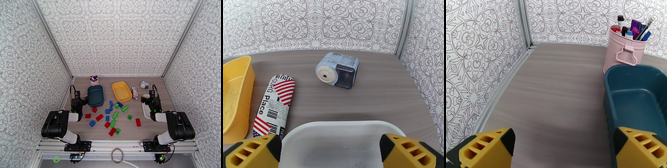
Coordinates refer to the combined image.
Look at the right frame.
Q1. how should the end effector move to reach the pink pen cup at <624, 52>, relative to itself
1: left by 123 mm; down by 47 mm; forward by 140 mm 2: right by 123 mm; up by 47 mm; forward by 140 mm 3: right by 123 mm; down by 47 mm; forward by 140 mm 4: left by 123 mm; up by 47 mm; forward by 140 mm
A1. 2

Q2. How far are you from the teal bin at <639, 96>? Measure from the fingertips.
1: 139 mm 2: 223 mm
A2. 2

